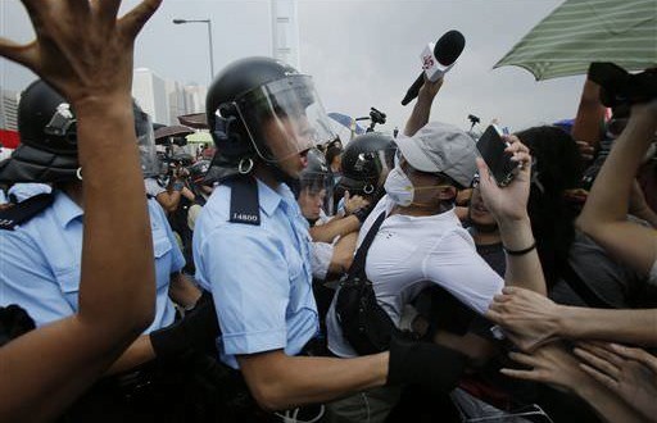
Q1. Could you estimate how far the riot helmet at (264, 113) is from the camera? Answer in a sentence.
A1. The riot helmet at (264, 113) appears at a camera distance of 1.45 meters.

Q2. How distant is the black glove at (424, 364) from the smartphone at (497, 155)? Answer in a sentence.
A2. The vector from the smartphone at (497, 155) to the black glove at (424, 364) has a length of 0.54 meters.

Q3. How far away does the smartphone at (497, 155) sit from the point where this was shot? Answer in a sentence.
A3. The distance from the camera to the smartphone at (497, 155) is 1.31 meters.

